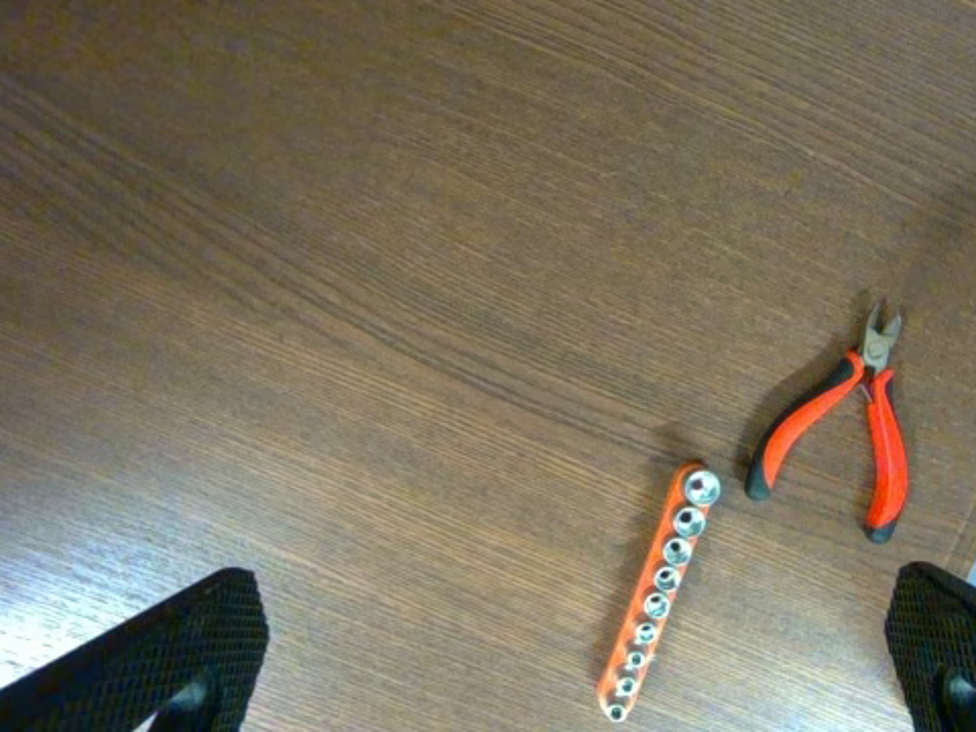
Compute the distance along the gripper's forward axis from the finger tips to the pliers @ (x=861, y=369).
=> Looks like 207 mm.
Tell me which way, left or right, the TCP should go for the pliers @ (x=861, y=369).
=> Right!
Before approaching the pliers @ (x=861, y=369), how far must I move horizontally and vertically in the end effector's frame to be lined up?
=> You'd move 131 mm to the right and 64 mm down.
